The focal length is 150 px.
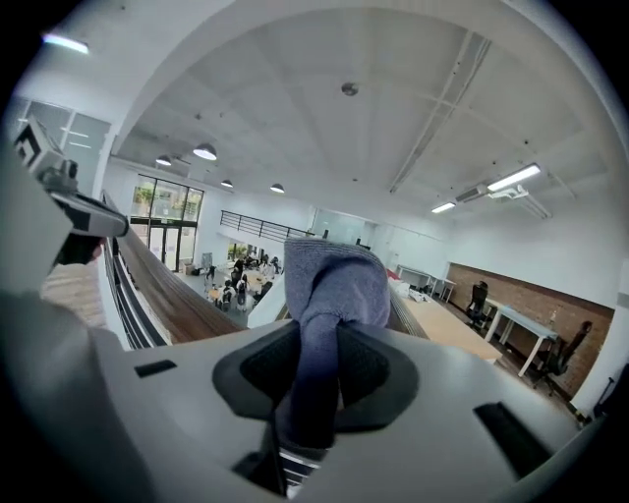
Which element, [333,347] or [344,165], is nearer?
[333,347]

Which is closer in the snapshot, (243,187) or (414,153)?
(414,153)

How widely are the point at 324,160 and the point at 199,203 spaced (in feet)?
22.397

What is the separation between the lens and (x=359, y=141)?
3253mm

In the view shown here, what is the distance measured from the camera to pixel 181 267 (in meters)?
6.271

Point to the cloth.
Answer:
[333, 286]

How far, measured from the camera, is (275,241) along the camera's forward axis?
23.012 feet

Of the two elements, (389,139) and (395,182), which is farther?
(395,182)

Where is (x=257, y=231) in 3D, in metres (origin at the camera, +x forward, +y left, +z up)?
(7.274, 2.981, 0.821)

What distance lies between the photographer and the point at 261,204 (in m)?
7.206

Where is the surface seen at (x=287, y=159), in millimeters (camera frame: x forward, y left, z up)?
(5249, 1124, 3426)

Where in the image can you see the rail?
(162, 294)

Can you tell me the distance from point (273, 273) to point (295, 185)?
540.2cm

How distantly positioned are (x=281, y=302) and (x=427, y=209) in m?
6.089

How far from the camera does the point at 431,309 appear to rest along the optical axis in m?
1.102

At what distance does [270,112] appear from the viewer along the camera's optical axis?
273.1cm

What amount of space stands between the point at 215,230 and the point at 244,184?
131.21 inches

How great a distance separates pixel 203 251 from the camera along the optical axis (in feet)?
24.146

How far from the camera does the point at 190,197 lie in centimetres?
598.8
